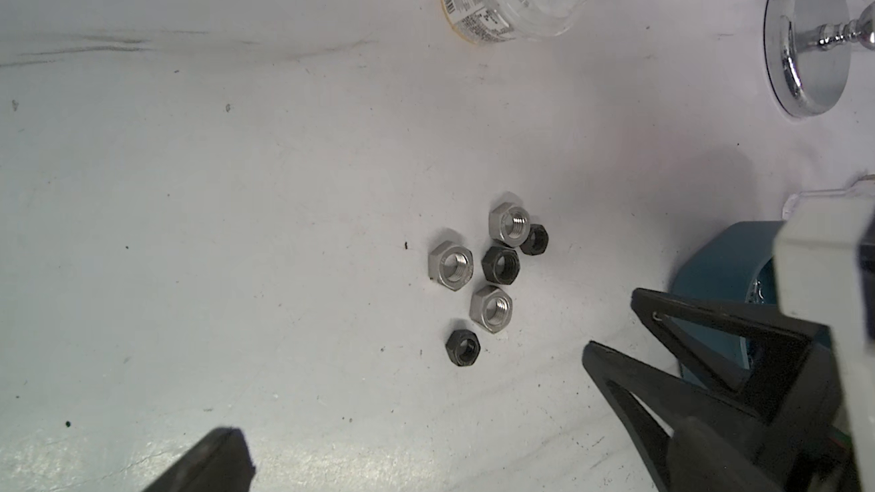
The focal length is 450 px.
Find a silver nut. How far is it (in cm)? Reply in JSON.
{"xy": [452, 257], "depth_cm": 26.8}
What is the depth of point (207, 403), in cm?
20.4
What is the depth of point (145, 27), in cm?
18.9
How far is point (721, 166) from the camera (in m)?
0.415
